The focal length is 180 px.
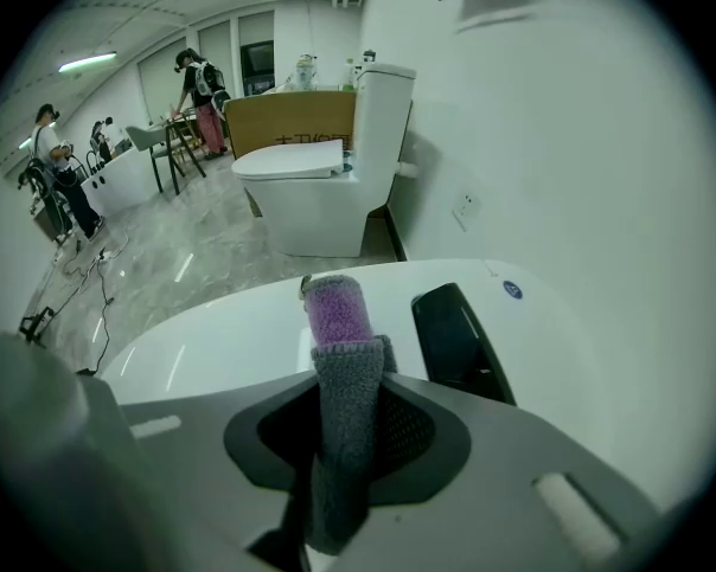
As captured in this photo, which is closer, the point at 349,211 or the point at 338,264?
the point at 349,211

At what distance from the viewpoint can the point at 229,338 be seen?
0.425ft

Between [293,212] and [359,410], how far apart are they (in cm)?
67.1

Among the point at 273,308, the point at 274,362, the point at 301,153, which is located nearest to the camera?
the point at 274,362

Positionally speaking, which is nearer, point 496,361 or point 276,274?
point 496,361

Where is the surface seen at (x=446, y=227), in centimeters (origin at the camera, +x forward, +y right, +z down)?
(48.5, 26.1, -17.0)

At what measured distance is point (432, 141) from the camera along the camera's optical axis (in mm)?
485

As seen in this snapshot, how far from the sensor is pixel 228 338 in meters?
0.129

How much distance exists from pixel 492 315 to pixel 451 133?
558mm

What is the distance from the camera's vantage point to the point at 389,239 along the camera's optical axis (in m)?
0.977

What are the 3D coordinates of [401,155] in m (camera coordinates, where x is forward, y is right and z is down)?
(0.753, 0.217, -0.640)

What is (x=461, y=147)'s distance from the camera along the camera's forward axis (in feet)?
1.182

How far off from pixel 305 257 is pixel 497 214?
761mm

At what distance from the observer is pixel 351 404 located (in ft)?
0.253

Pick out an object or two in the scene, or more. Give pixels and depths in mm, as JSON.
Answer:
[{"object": "black panel", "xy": [455, 338], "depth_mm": 113}, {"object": "cloth", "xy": [333, 314], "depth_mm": 90}]

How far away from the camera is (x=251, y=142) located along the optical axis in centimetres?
63.2

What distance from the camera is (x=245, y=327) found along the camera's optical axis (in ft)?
0.445

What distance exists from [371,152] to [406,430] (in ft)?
1.938
